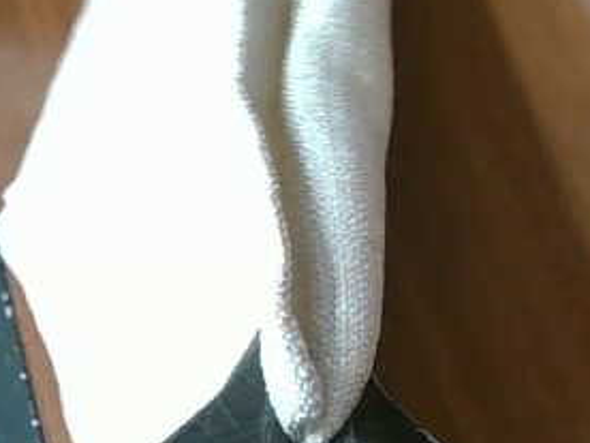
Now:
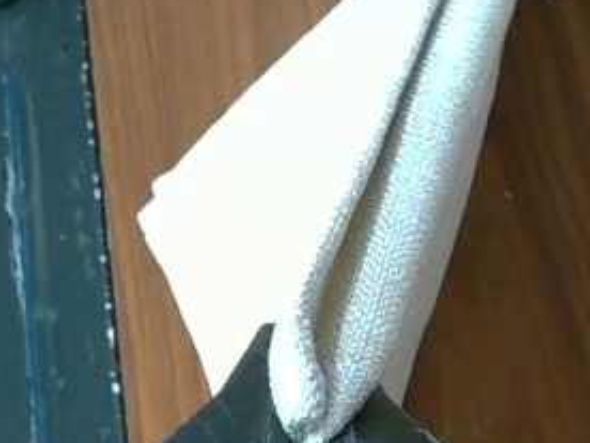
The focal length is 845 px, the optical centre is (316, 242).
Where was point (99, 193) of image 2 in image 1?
[10, 311]
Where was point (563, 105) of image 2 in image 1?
hidden
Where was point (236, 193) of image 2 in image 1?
[90, 291]
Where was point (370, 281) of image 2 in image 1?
moved
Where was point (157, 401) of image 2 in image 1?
out of view
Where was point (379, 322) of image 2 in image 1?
moved
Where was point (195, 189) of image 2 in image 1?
[64, 293]
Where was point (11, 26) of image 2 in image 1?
out of view
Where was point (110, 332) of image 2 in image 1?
out of view
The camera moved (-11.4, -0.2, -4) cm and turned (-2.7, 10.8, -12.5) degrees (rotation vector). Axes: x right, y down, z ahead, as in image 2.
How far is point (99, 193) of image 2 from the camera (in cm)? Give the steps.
In image 1: (10, 311)
Lens distortion: small
Without the rotation = (10, 311) rotated by (2.7, -10.8, 12.5) degrees = (-188, 183)
Disparity in x = -188 - 99 = -287 px
Pixels from centre = -188 - 316 = -504 px
Depth = (focal length × move right - pixels from centre × move ahead) / disparity = (845 × (-11.4) - (-504) × (-4)) / (-287) = (-9633 - 2016) / (-287) = -11649 / (-287) = 40.6 cm
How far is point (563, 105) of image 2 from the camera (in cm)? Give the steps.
In image 1: hidden, so can't triangulate
Estimated depth ≈ 26.3 cm
